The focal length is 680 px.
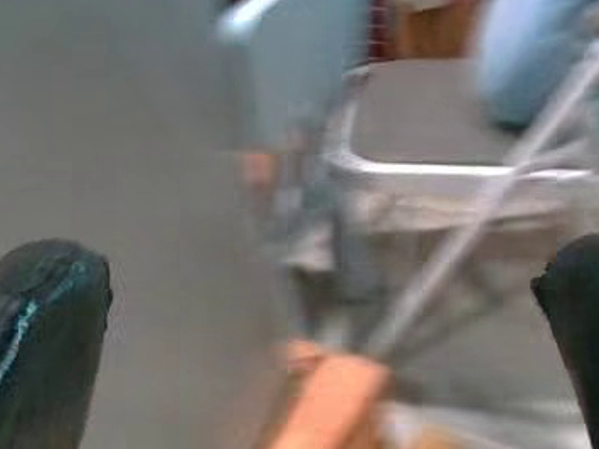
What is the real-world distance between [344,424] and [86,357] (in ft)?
2.470

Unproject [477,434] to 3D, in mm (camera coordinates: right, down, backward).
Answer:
(252, 300, -983)

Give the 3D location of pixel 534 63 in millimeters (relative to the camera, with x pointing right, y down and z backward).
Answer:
(283, -196, -836)

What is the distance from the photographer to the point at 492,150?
2.857 feet

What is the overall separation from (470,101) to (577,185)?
0.217m

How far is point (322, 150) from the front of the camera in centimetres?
98.9

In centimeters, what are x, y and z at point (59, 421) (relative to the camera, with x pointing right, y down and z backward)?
(-2.9, 2.4, -8.2)

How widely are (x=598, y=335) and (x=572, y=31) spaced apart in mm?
804

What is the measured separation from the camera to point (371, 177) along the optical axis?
866 mm

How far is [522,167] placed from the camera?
0.815m

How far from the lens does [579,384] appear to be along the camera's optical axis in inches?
3.77

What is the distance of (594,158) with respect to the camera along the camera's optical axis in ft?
2.645

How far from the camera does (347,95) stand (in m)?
1.029

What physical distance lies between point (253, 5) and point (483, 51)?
0.365 meters

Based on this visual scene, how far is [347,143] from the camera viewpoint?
0.911 metres

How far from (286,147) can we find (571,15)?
373 millimetres

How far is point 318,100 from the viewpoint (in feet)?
3.112

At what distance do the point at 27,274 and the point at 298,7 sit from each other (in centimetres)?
79.3
